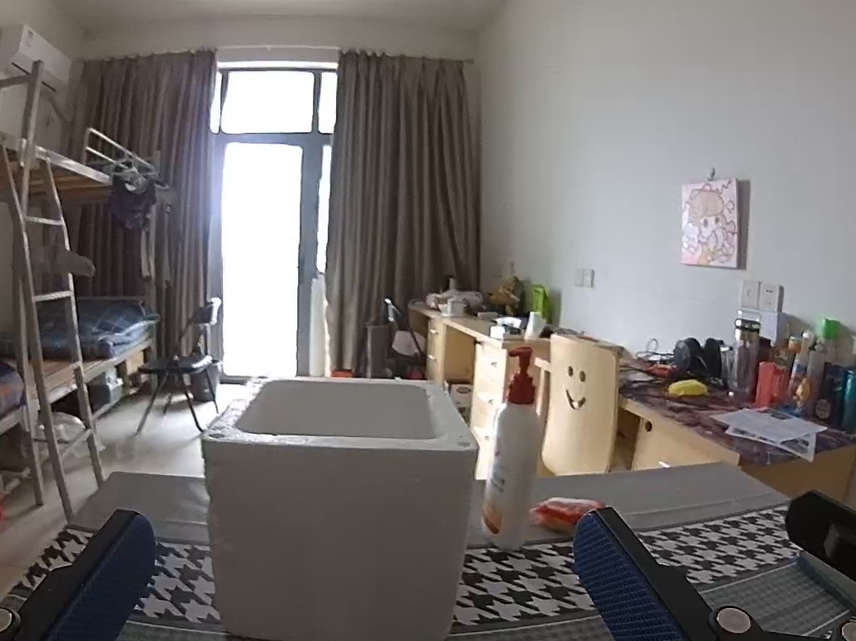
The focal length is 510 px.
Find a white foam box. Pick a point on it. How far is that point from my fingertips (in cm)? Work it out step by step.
Where the fingertips would meet: at (362, 496), depth ≈ 13.1 cm
White foam box: at (338, 483), depth ≈ 30.3 cm
Forward = object depth − fingertip depth = 30.3 − 13.1 = 17.2 cm
Right of the fingertips ≈ -1.4 cm
Down from the fingertips ≈ 3.8 cm
Straight-line distance = √(forward² + right² + down²) = √(17.2² + (-1.4)² + 3.8²) = 17.7 cm
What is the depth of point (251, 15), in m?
3.38
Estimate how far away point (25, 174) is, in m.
1.57
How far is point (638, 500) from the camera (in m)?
0.57
